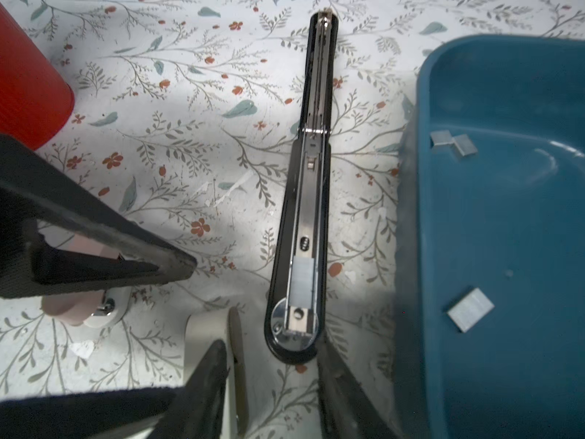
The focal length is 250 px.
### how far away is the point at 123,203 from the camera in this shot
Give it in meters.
~0.187 meters

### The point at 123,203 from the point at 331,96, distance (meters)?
~0.185 meters

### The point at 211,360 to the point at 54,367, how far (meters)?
~0.143 meters

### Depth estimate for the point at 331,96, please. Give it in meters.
~0.197 meters

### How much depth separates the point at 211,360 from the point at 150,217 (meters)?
~0.103 meters

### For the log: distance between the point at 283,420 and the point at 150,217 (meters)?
~0.155 meters

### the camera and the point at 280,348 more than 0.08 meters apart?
yes

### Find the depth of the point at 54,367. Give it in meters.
~0.142 meters

